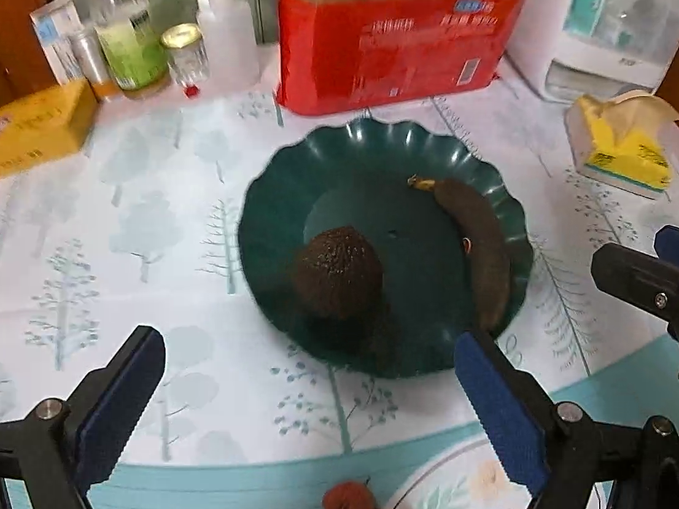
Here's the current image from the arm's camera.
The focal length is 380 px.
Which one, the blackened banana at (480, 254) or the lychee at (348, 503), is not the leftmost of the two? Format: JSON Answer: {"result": "the blackened banana"}
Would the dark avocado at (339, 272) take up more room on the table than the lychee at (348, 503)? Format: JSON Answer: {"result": "yes"}
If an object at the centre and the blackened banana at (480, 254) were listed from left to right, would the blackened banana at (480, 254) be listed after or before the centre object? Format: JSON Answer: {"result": "after"}
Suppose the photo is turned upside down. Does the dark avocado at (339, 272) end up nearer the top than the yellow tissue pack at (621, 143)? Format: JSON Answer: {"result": "yes"}
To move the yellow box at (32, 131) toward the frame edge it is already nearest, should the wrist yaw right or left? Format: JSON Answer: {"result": "right"}
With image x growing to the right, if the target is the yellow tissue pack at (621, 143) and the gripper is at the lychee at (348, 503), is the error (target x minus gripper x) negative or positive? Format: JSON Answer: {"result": "positive"}
